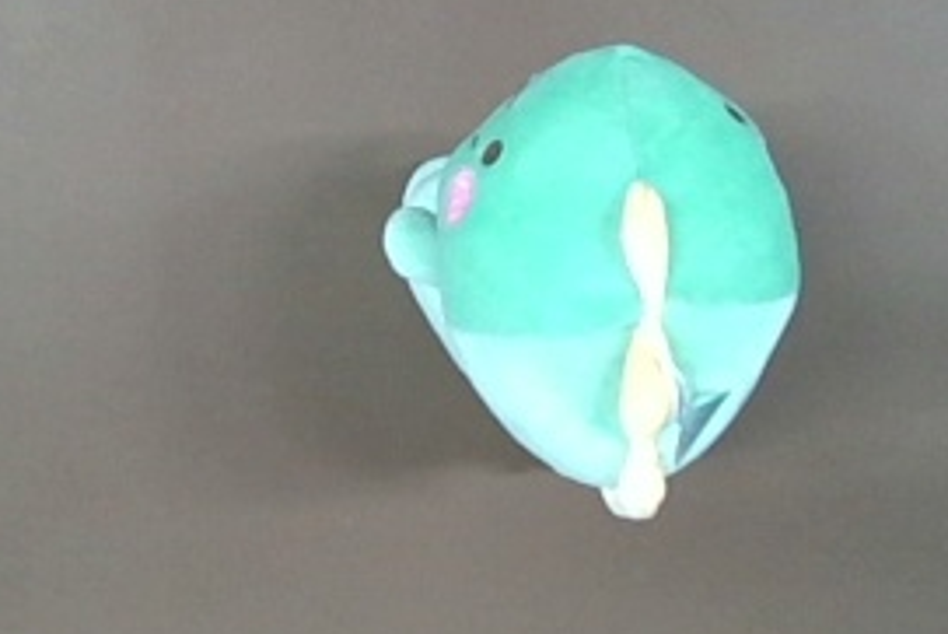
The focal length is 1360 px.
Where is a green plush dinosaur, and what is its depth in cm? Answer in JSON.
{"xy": [596, 253], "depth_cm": 36.3}
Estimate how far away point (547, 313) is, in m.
0.37
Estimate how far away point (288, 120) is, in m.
0.54
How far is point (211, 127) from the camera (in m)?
0.54
